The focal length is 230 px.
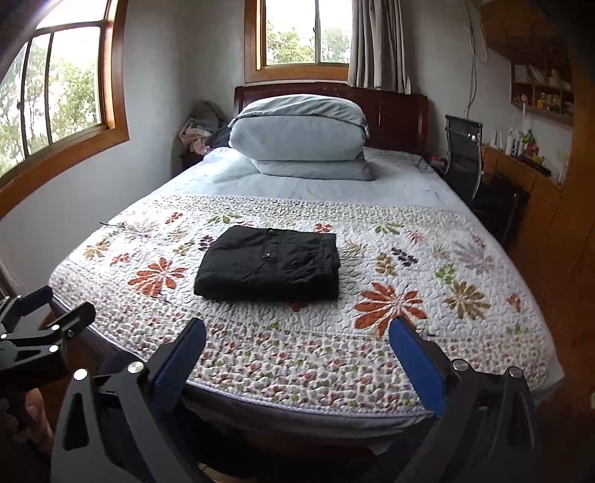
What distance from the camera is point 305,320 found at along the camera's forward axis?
1.493ft

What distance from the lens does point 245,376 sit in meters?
0.361

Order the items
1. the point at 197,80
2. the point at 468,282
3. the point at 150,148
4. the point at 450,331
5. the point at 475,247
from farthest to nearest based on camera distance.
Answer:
the point at 197,80, the point at 150,148, the point at 475,247, the point at 468,282, the point at 450,331

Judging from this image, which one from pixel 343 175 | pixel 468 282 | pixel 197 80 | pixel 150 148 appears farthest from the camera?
pixel 197 80

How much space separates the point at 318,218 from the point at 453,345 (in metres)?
0.620

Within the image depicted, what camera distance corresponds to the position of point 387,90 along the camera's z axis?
4.903ft

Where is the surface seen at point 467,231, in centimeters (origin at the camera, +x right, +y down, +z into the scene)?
(65.8, -8.4, 71.0)

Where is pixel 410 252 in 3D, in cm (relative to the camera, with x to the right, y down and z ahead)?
(33.7, -0.3, 63.0)

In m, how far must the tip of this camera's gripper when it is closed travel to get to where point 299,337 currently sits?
0.319

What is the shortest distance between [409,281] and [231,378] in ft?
1.532

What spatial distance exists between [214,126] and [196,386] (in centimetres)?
222.8

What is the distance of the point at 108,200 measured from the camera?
1.182 meters

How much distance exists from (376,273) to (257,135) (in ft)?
2.963

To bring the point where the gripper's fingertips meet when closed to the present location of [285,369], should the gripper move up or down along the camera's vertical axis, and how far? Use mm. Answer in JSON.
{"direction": "down", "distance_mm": 171}

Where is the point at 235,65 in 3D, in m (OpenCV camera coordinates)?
(-0.634, -1.897, 1.666)

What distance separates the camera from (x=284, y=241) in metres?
0.571

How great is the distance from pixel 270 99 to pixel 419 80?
151.8 centimetres

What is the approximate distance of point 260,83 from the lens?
69.38 inches

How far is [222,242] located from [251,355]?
0.991 feet

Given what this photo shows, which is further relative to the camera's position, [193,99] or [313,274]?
[193,99]

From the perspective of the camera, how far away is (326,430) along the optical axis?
316mm

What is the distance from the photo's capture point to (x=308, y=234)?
23.51 inches

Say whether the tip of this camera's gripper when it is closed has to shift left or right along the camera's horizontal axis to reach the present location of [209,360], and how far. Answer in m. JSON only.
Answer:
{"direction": "left", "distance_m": 0.170}

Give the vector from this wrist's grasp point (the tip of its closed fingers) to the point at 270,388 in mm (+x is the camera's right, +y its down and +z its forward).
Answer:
(-49, 198, 215)

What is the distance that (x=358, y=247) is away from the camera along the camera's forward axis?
668mm

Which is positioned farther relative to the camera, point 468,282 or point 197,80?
point 197,80

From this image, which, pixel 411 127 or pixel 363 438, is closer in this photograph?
pixel 363 438
